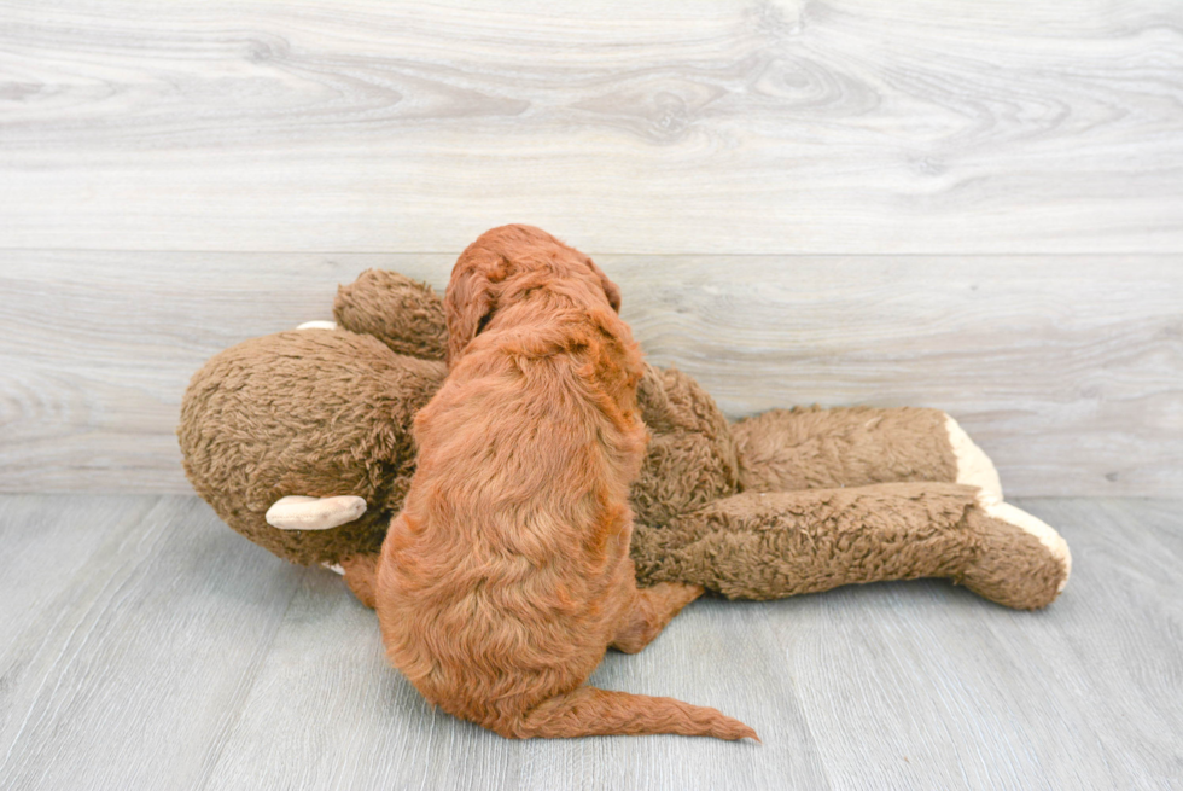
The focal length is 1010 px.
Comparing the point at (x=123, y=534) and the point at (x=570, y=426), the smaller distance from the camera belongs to the point at (x=570, y=426).
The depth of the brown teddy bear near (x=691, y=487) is 62.7 cm.
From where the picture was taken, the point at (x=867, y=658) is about 58.8 cm away.
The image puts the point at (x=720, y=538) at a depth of 62.0 cm.
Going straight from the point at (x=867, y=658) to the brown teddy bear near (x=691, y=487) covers 14.3 cm.
